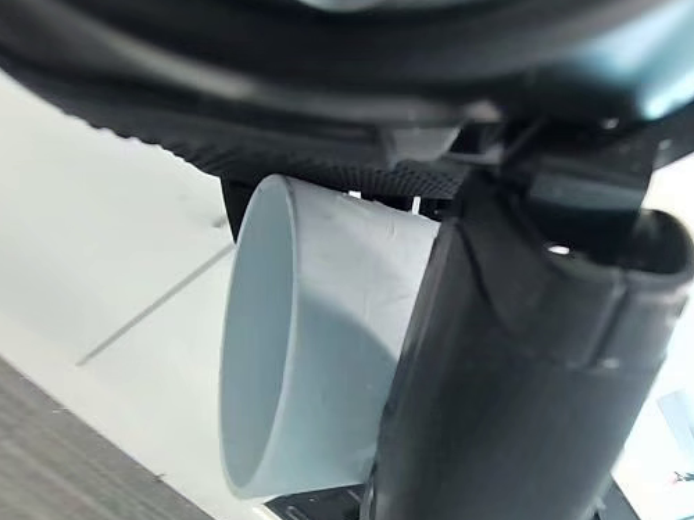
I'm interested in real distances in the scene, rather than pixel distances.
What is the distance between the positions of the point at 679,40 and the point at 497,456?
5.4 centimetres

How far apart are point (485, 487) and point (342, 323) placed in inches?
1.69

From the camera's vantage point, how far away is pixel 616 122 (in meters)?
0.049

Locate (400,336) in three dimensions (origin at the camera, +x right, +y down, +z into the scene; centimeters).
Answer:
(1.2, 1.7, 9.2)

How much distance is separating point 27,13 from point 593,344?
0.229ft

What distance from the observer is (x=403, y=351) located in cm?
7.2

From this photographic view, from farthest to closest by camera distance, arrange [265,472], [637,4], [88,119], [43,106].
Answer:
1. [43,106]
2. [265,472]
3. [88,119]
4. [637,4]

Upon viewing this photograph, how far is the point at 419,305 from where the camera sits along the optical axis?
6.6cm

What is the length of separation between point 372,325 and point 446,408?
0.110 feet

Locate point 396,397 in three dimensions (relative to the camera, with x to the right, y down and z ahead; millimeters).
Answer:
(9, 24, 71)

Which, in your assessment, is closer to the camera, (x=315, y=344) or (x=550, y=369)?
(x=550, y=369)

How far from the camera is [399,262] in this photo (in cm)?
9.8

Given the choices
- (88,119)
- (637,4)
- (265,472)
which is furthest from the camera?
(265,472)

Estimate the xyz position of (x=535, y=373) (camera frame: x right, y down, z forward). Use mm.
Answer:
(24, 15, 51)

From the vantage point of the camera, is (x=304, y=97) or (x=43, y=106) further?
(x=43, y=106)

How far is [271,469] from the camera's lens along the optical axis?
3.34 inches

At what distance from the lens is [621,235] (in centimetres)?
5.4

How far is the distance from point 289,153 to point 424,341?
0.033 m

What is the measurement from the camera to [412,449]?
0.065m

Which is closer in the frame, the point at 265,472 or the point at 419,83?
the point at 419,83

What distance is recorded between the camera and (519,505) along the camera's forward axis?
0.188 ft

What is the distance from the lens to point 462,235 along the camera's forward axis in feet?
0.189

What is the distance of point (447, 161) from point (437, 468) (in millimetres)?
47
